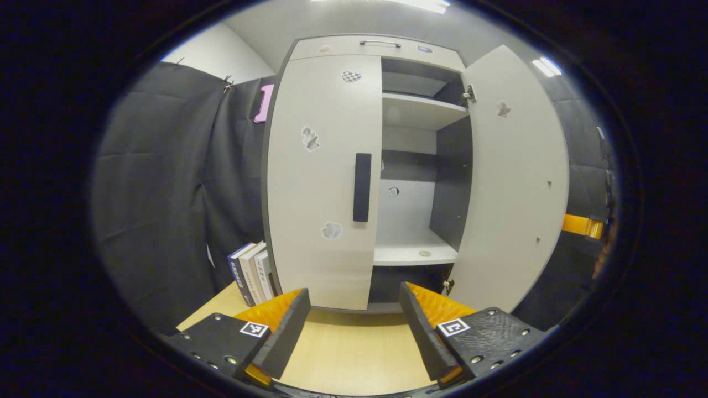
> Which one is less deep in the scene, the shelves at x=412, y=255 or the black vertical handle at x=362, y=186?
the black vertical handle
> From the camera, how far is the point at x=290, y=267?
19.3 centimeters
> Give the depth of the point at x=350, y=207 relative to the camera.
17.4 centimeters
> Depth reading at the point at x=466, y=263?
16.6 centimeters
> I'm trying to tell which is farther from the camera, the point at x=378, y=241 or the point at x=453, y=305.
the point at x=378, y=241
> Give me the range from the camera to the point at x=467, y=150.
17.3 centimeters
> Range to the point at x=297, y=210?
17.7 centimeters
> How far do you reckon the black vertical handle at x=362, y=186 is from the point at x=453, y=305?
13.2 centimeters
